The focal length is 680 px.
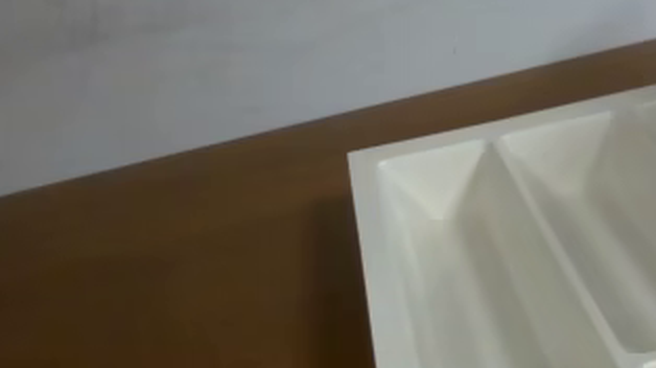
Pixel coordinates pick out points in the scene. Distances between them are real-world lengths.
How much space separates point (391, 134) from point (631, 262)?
0.249 meters

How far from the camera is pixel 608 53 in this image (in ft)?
1.995

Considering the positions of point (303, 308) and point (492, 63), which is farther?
point (492, 63)

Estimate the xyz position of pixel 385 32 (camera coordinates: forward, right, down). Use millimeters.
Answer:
(604, 52, -134)

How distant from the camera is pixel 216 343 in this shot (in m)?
0.389

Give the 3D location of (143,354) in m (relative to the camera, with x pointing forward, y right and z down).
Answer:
(0.396, -0.105, 0.098)

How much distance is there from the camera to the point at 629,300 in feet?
1.106

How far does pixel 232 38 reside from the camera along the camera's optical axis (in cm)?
59.9

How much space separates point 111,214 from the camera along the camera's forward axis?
559 mm

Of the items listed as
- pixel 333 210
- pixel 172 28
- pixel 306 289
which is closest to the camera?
pixel 306 289

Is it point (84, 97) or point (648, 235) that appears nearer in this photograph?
point (648, 235)

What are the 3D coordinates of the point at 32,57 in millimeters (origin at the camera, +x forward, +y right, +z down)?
(598, -250, -107)

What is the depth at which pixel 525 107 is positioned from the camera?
55.1 cm

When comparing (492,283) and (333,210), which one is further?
(333,210)

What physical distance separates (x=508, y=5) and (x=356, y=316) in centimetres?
35.2

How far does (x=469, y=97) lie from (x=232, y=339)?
318mm

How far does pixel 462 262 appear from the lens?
0.396 metres

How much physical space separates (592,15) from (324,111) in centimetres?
26.1

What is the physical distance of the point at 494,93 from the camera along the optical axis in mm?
589

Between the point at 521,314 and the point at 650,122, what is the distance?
164mm

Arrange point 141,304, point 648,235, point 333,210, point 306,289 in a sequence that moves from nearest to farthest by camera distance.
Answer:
point 648,235, point 306,289, point 141,304, point 333,210

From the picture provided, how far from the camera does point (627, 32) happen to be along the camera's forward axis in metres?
0.616

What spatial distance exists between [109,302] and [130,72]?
23.6 cm
